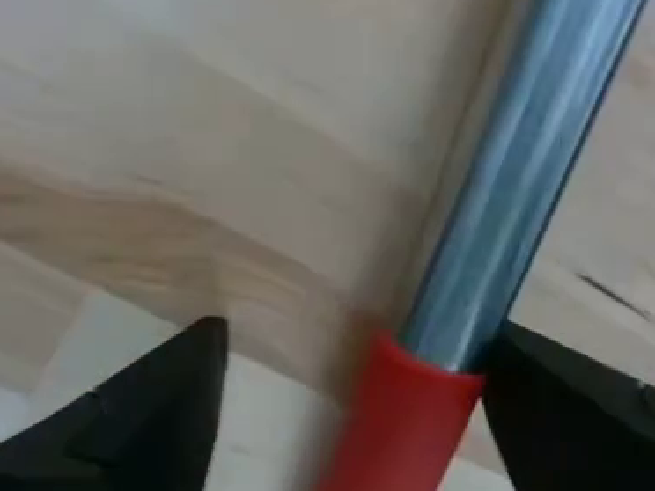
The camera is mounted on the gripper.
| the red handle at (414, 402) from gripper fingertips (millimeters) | 18 |
